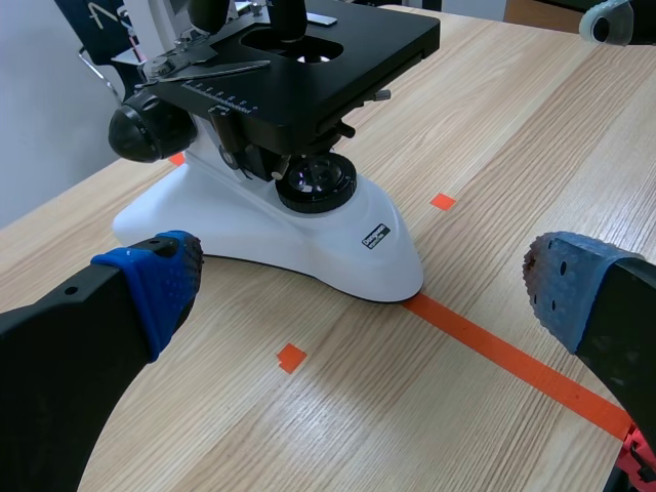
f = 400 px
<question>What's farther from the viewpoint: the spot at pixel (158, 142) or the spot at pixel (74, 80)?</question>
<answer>The spot at pixel (74, 80).</answer>
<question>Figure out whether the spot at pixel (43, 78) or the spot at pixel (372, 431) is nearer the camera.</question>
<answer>The spot at pixel (372, 431).</answer>
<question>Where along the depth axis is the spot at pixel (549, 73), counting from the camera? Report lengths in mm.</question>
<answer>534 mm.</answer>
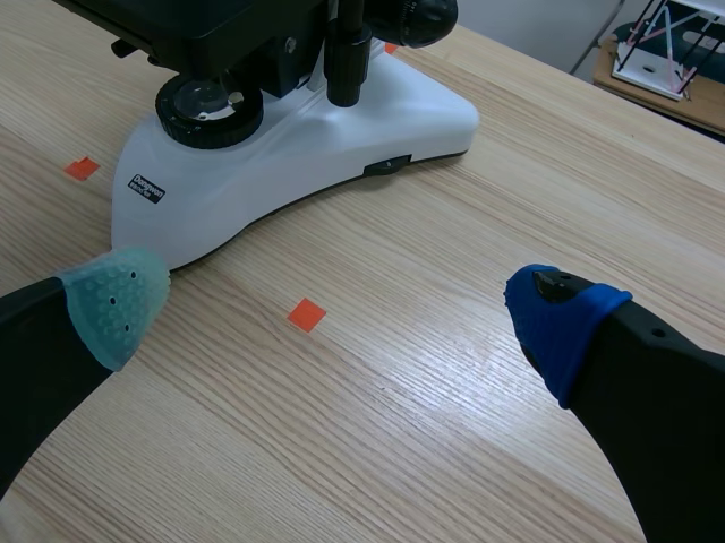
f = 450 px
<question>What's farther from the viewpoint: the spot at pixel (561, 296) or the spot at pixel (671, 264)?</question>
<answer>The spot at pixel (671, 264).</answer>
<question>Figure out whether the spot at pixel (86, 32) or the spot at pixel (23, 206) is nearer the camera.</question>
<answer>The spot at pixel (23, 206).</answer>
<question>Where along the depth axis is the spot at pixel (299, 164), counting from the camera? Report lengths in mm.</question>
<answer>303 mm.</answer>
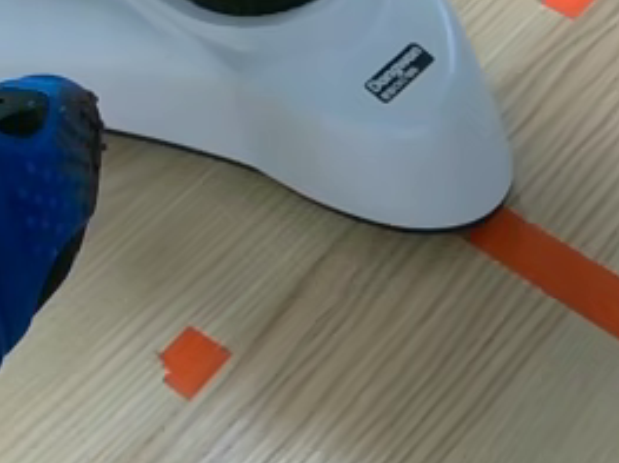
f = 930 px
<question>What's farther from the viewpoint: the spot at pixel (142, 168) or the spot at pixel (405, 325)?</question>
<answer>The spot at pixel (142, 168).</answer>
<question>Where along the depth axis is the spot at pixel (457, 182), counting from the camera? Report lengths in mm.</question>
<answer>300 mm.</answer>
